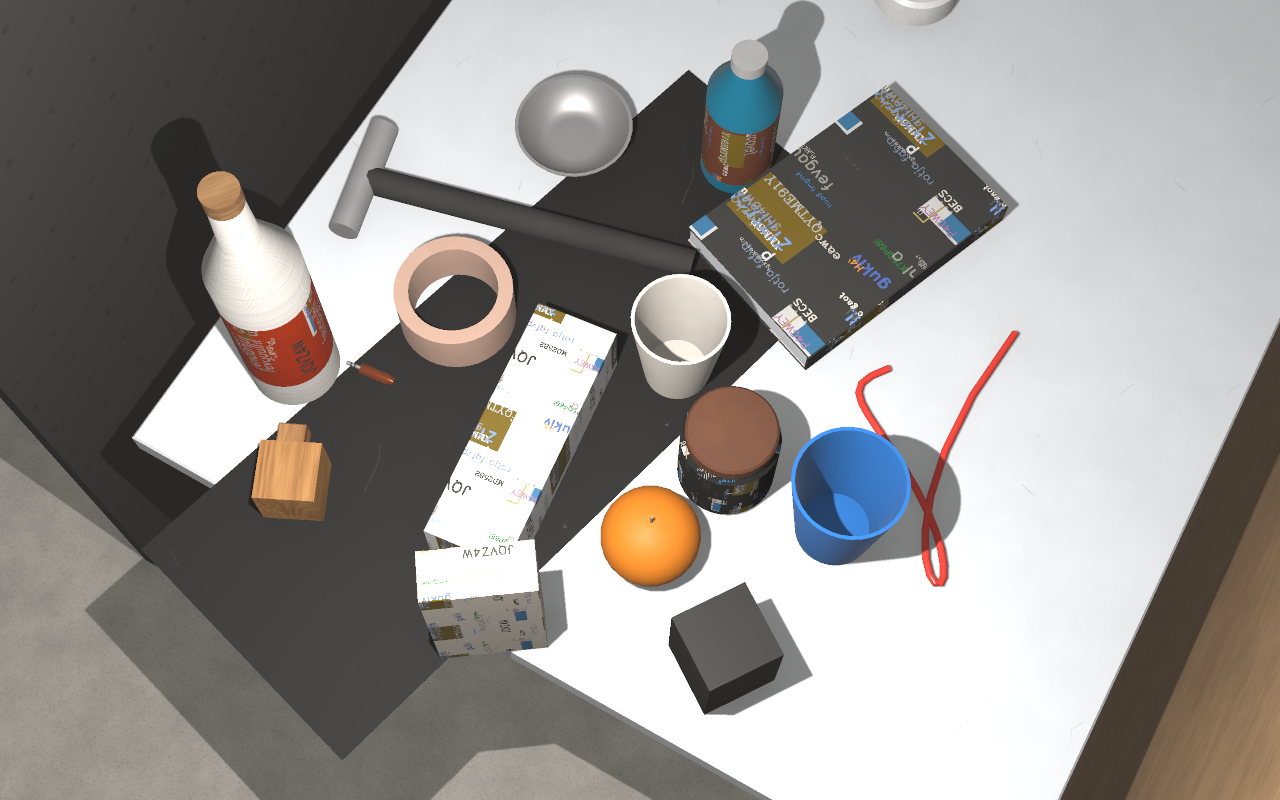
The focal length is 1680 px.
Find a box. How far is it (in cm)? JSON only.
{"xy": [482, 598], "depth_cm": 119.6}
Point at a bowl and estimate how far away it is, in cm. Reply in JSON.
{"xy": [573, 125], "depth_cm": 152.7}
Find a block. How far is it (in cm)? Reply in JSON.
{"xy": [724, 648], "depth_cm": 126.4}
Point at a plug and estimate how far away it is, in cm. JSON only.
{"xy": [373, 373], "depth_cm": 142.7}
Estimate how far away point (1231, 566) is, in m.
1.49
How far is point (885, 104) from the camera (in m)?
1.51
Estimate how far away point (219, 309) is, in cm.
127.5
